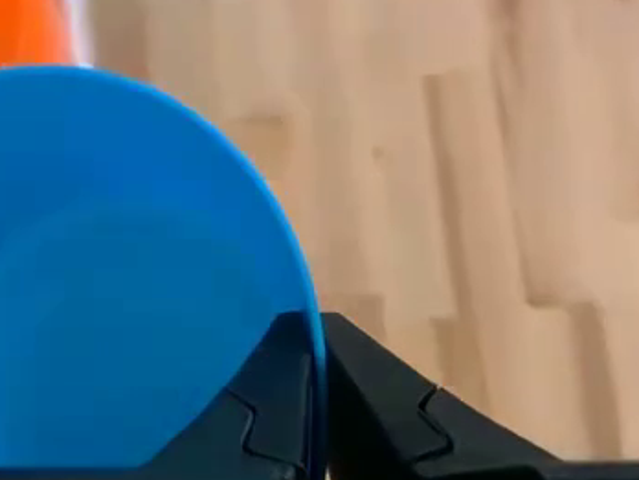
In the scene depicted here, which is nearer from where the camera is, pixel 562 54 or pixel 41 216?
pixel 41 216

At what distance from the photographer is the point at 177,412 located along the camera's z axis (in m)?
0.134

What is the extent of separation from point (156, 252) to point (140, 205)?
0.46 inches

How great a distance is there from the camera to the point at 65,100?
0.114m

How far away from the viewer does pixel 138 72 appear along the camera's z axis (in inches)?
15.95

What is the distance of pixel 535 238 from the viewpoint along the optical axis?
38.6 centimetres

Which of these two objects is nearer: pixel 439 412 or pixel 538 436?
pixel 439 412

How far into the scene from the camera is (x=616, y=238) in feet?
1.260

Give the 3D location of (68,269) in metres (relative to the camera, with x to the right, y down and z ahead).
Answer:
(-0.060, 0.007, 0.139)

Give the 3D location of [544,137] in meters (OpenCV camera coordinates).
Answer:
(0.140, -0.065, 0.390)

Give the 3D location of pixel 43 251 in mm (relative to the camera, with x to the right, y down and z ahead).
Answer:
(-66, 3, 138)

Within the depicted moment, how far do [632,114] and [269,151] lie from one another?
229 millimetres

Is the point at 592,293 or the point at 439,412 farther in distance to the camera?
the point at 592,293

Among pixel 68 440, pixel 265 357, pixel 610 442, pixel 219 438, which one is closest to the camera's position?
pixel 219 438

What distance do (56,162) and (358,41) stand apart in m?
0.306

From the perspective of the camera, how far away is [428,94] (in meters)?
0.395

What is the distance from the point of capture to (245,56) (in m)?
0.402

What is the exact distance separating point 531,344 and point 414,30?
0.701 feet

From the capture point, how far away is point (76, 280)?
5.45 inches

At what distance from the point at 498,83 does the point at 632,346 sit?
0.182 metres

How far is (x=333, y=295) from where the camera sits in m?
0.390

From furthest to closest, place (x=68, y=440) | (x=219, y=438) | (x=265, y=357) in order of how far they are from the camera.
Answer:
(x=68, y=440) > (x=265, y=357) > (x=219, y=438)
